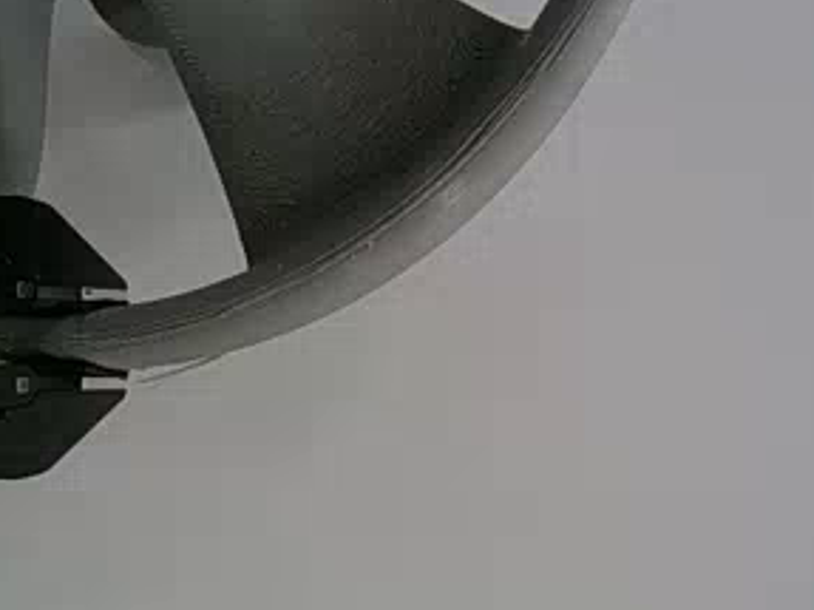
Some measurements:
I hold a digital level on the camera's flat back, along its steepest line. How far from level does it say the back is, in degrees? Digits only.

3

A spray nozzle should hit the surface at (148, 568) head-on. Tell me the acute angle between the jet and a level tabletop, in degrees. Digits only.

90

